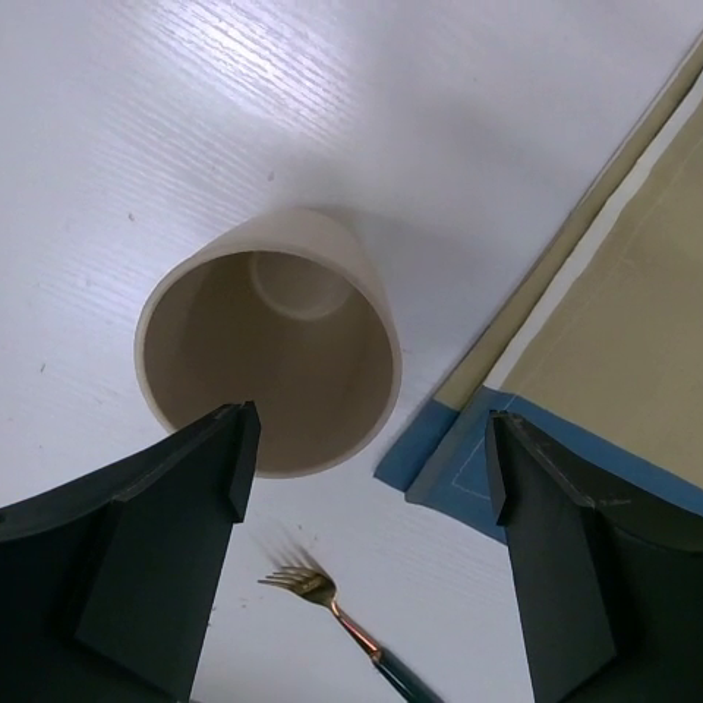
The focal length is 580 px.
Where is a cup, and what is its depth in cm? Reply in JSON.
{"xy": [271, 318], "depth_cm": 26.8}
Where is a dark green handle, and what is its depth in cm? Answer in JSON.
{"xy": [406, 681], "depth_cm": 38.3}
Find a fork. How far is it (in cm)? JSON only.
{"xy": [305, 582], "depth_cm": 34.4}
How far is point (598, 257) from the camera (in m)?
0.262
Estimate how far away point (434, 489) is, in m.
0.316
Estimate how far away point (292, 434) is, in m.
0.204
